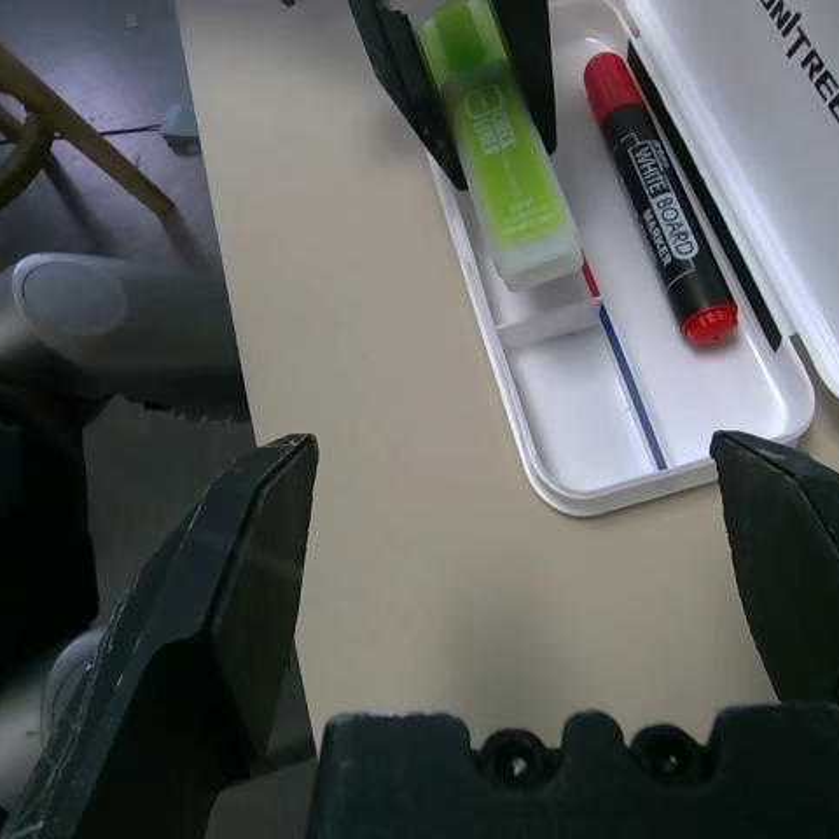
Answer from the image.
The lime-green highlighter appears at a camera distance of 0.20 m.
